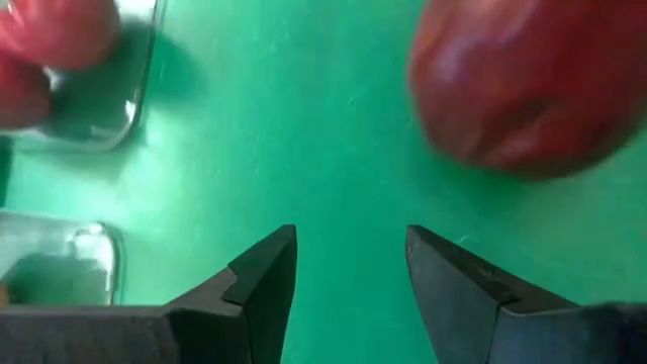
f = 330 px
Would a 5 centimetres advance of the TCP along its approach vector fall short of the dark red apple at column 59, row 33?
Answer:
yep
Is the dark red apple at column 59, row 33 to the gripper's left or to its right? Tell me briefly.
Answer:
Looks like left.
To point directly at the dark red apple at column 59, row 33, which way does the arm need to shift in the wrist camera view, upward or downward? Tell me briefly.
Answer:
Needs to go up.
